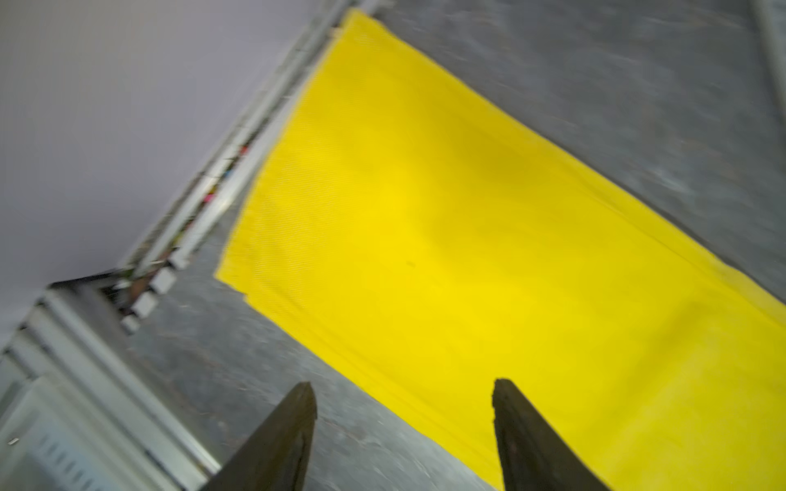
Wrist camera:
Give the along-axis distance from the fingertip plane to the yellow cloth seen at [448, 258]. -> approx. 0.112 m
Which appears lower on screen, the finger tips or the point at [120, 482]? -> the point at [120, 482]
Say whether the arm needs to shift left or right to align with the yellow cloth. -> right
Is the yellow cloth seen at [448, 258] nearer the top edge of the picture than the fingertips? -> yes
